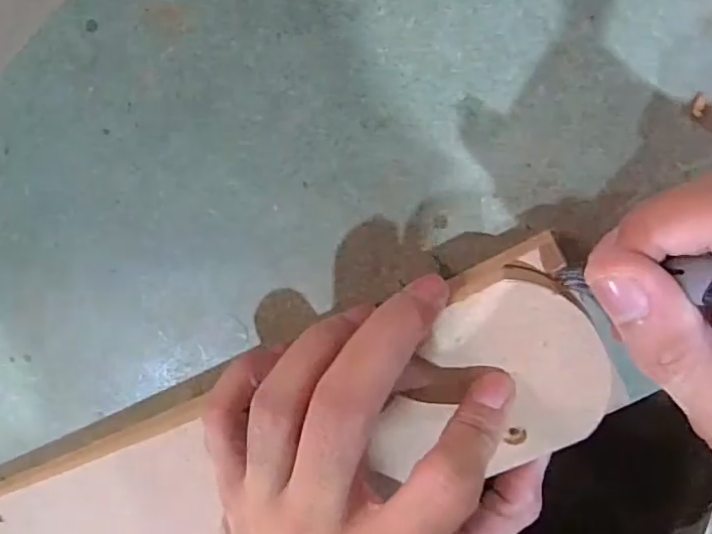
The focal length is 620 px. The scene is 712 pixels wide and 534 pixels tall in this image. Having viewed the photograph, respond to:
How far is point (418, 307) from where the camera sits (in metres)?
0.17

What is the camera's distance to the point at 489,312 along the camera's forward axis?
0.17m

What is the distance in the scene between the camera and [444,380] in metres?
0.18

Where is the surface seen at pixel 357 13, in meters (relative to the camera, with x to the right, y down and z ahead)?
(0.000, -0.067, 0.155)

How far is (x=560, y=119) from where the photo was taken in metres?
0.16

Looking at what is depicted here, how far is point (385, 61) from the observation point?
160 mm

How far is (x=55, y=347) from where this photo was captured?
21.9 centimetres

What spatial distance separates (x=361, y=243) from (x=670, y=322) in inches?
3.65

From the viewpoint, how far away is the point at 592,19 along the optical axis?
0.482 feet

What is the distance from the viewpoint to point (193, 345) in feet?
0.69

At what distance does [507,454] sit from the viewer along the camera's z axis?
192mm

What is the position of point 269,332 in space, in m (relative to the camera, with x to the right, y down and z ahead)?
(-0.028, 0.021, 0.201)

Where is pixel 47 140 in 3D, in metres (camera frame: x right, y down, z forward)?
(-0.101, -0.040, 0.182)
